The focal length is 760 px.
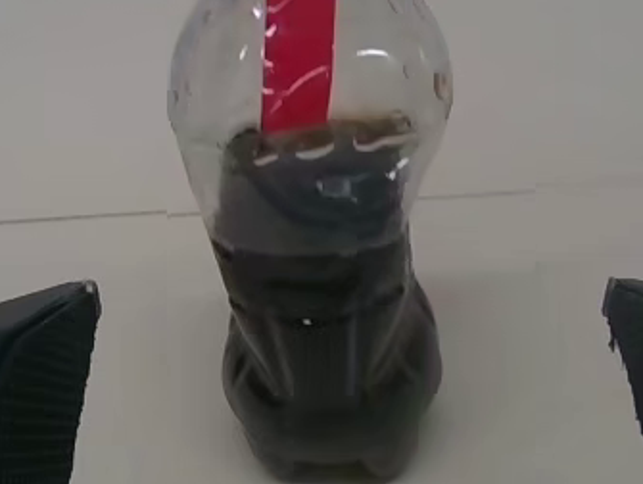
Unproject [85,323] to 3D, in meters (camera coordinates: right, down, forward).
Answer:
(-0.030, 0.011, 0.097)

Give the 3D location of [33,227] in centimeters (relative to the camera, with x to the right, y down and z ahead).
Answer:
(-11.2, -0.5, 29.3)

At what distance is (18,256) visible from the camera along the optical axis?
10.86 inches

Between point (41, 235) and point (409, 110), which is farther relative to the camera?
point (41, 235)

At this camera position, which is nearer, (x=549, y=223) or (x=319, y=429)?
(x=319, y=429)

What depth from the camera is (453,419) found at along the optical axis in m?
0.21

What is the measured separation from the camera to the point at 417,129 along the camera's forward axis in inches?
6.01

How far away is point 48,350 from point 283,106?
73 millimetres

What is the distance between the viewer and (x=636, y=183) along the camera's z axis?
29.4cm

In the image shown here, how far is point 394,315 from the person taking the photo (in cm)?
17.4

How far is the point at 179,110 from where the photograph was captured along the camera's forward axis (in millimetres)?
158

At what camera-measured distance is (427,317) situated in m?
0.20

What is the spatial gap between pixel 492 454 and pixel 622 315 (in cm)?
10.6

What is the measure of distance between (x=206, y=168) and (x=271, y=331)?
3.8cm

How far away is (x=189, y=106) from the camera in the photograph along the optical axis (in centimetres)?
15.3

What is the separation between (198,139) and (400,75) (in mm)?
42

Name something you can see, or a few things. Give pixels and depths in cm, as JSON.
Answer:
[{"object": "dark drink", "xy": [319, 327], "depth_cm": 16.4}]
